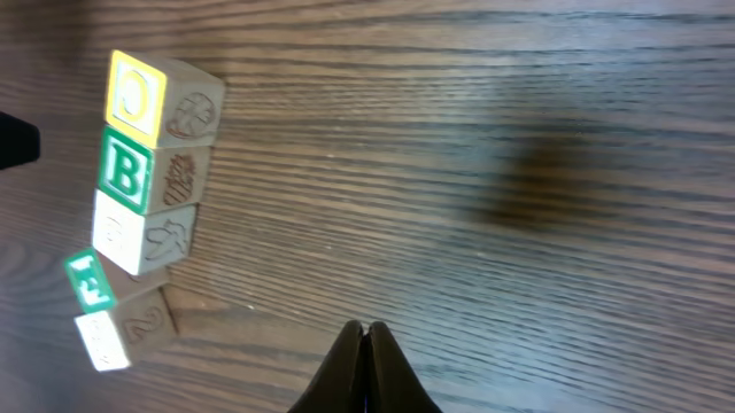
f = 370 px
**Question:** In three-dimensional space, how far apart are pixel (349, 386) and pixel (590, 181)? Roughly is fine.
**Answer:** 9cm

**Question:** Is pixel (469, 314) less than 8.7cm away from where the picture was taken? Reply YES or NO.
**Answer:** NO

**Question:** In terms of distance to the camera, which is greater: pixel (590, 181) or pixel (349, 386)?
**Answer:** Pixel (590, 181)

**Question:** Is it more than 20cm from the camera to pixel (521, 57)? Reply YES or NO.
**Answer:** NO

